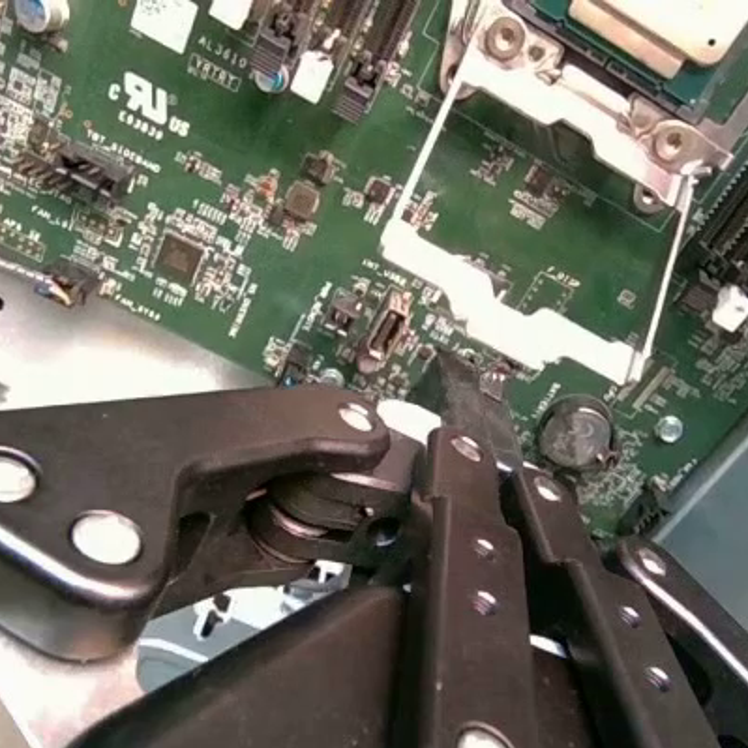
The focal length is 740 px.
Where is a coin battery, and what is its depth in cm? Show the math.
Pixel: (572, 432)
Edge pixels: (537, 433), (613, 433)
Size in pixels = 613 - 537 = 76 px
True size ≈ 2.2 cm
Distance = focal length · true size / size in pixels = 740 · 2.2 / 76 = 21.4 cm
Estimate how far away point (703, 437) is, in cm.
22.2
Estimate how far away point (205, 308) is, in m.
0.208
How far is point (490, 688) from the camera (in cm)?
7.0
